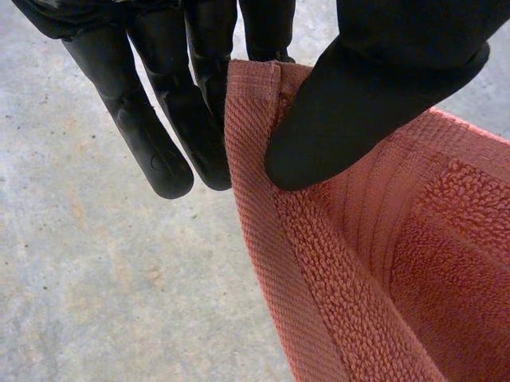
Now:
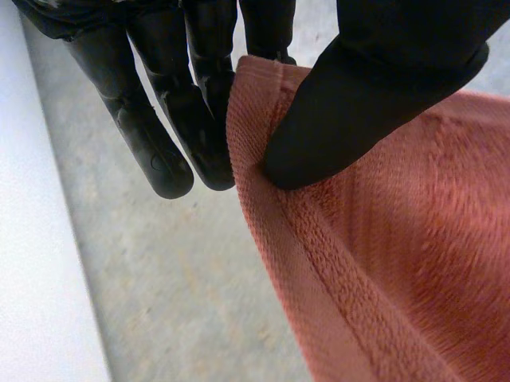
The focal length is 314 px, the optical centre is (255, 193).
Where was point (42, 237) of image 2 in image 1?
out of view
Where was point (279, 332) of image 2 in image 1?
[173, 344]
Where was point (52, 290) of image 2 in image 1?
out of view
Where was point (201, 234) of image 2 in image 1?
[97, 235]
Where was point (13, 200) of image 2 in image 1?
out of view
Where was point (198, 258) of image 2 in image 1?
[91, 262]
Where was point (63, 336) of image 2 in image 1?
out of view
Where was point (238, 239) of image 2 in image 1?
[139, 243]
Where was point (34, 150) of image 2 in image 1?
out of view
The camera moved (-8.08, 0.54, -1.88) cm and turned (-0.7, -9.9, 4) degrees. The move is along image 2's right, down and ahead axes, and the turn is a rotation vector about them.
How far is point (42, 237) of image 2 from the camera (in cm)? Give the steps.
Same point in image 1: out of view, so can't triangulate
Depth ~ 59.4 cm
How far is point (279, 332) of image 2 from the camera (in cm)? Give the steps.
Same point in image 1: (173, 344)
Lens distortion: small
Without the rotation = (173, 344) rotated by (0.7, 9.9, -4) degrees = (239, 339)
Shift in x = 239 - 279 = -40 px
Pixels from centre = 239 - 255 = -16 px
Depth = (focal length * move right - pixels from centre * move ahead) / shift = (314 * (-8.08) - (-16) * (-1.88)) / (-40) = (-2537.12 - 30.08) / (-40) = -2567.2 / (-40) = 64.2 cm
